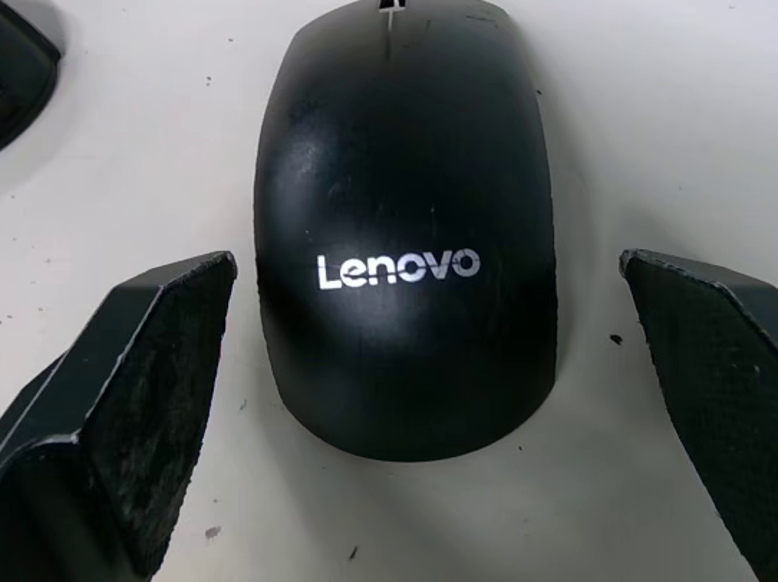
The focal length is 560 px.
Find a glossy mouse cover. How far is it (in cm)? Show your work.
Location: (405, 208)
Edges: (256, 235), (552, 218)
Apparent size = √((552 - 256)² + (235 - 218)²) = 296 px
True size ≈ 5.2 cm
Depth = focal length × true size / apparent size = 560 × 5.2 / 296 = 9.8 cm
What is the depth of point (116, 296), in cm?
7.1
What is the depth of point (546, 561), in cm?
8.4
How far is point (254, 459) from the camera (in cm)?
9.8
